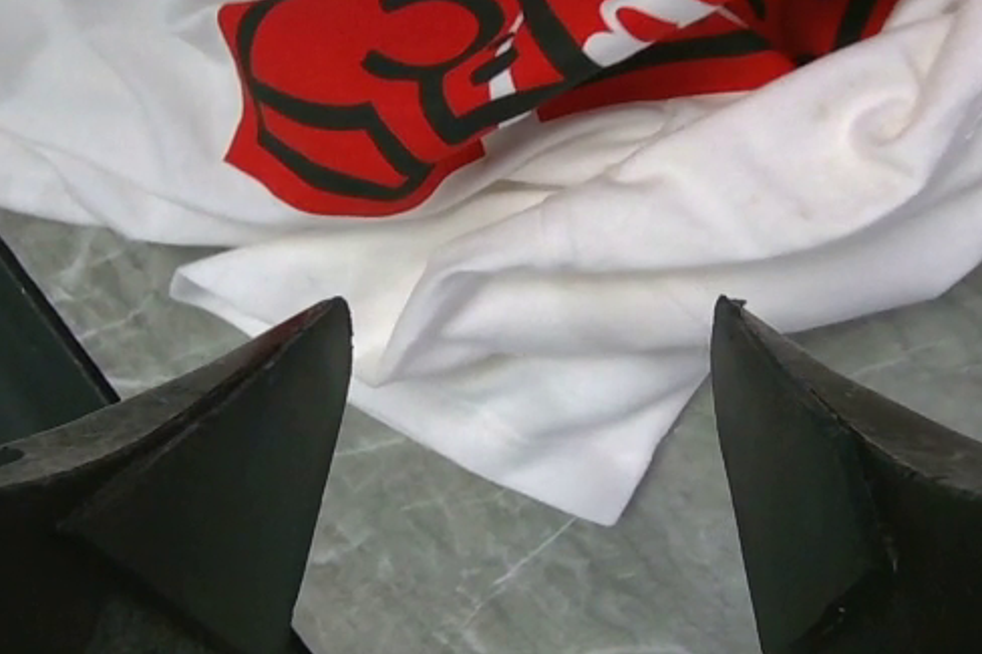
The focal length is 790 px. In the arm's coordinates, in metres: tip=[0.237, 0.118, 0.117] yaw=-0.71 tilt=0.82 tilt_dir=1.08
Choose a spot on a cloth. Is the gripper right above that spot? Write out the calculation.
Cloth: pixel (514, 65)
Where the gripper would land: (589, 276)
Gap right in the picture: about -0.016 m
Gap up in the picture: about 0.054 m
Picture right, in the arm's axes = (cos(yaw), sin(yaw)) = (cos(-0.71), sin(-0.71)) = (0.758, -0.652)
Picture up, in the arm's axes = (-sin(yaw), cos(yaw)) = (0.652, 0.758)
Move = gap right * picture right + gap up * picture up = -0.016 * (0.758, -0.652) + 0.054 * (0.652, 0.758) = (0.023, 0.051) m
New position = tip + move = (0.237, 0.118) + (0.023, 0.051) = (0.260, 0.169) m
Length of the move = sqrt(0.023^2 + 0.051^2) = 0.056 m
Lined up (within 0.02 m)? 0.056 >= 0.02, so no
